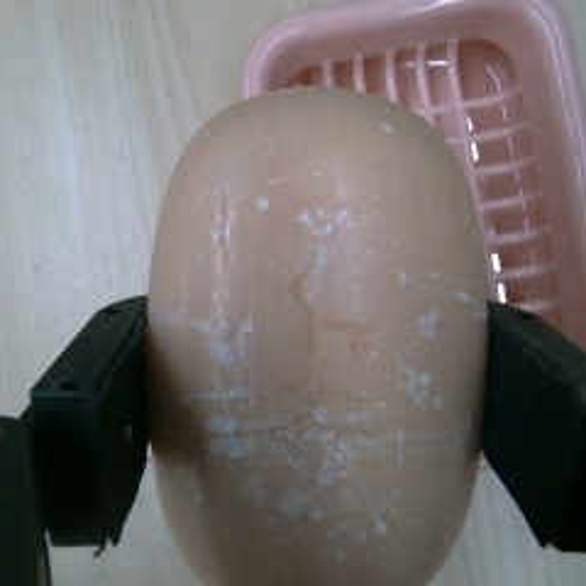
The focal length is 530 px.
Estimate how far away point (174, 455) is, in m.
0.080
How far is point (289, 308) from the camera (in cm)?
7.2
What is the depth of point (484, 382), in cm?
8.4
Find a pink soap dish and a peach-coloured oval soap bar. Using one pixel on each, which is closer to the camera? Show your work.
Pink soap dish: at (470, 59), depth ~ 14.2 cm
Peach-coloured oval soap bar: at (318, 301), depth ~ 7.2 cm
Comparison: 7.2 < 14.2
Closer: peach-coloured oval soap bar
